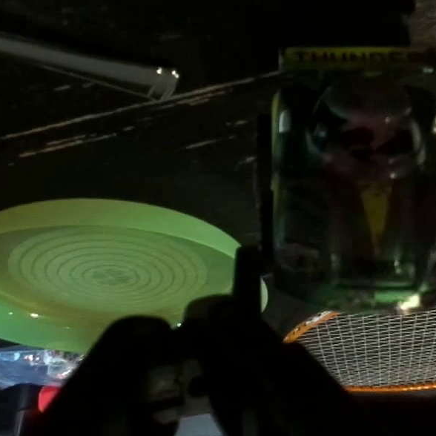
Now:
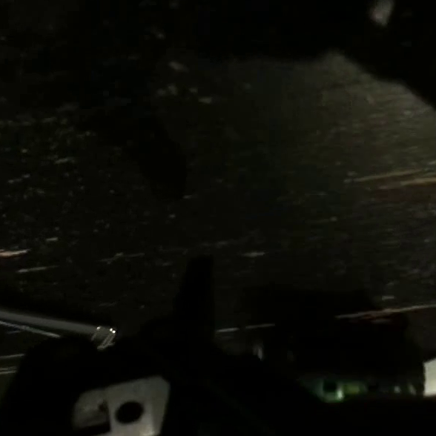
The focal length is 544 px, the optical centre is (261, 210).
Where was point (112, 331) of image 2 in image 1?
[174, 76]
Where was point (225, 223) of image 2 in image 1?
out of view
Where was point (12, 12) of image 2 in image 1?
out of view
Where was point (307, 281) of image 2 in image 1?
out of view
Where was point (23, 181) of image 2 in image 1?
out of view
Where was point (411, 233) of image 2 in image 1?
out of view
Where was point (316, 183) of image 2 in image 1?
out of view
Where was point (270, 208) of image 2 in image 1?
out of view
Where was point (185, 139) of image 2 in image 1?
out of view
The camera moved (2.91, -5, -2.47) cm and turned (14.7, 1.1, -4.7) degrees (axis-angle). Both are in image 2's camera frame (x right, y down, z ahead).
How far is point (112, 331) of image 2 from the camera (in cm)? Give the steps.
In image 1: (174, 76)
Lens distortion: small
With the camera's turn undone = (174, 76) rotated by (-14.7, -1.1, 4.7) degrees = (171, 211)
Shift in y = 211 - 331 = -120 px
Pixels from centre = 211 - 210 = 1 px
Depth = (focal length * move down - pixels from centre * move ahead) / shift = (544 * (-5) - 1 * (-2.47)) / (-120) = (-2720 - (-2.47)) / (-120) = -2717.53 / (-120) = 22.6 cm
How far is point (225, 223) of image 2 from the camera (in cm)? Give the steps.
In image 1: out of view, so can't triangulate
Depth ≈ 18.4 cm
